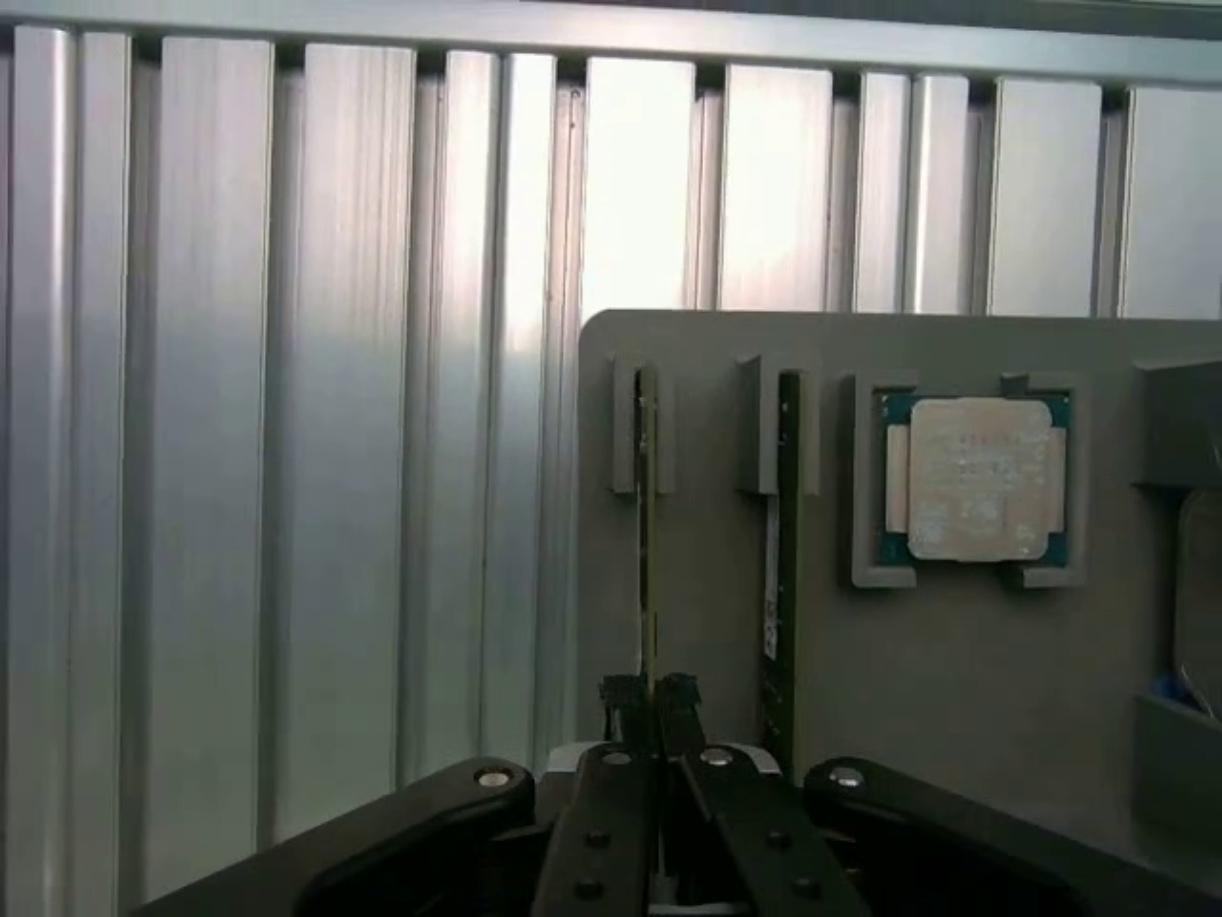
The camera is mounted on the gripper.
**Assuming grippers parked at each side edge of the image and the closer one picks things up, will the right gripper pick up the grey parts tray at [965, 677]?
A) no
B) yes**
B

**Ignoring the half of the frame that the square silver CPU chip at [978, 449] is missing from, which half remains to look at, right or left?
A) left
B) right**
B

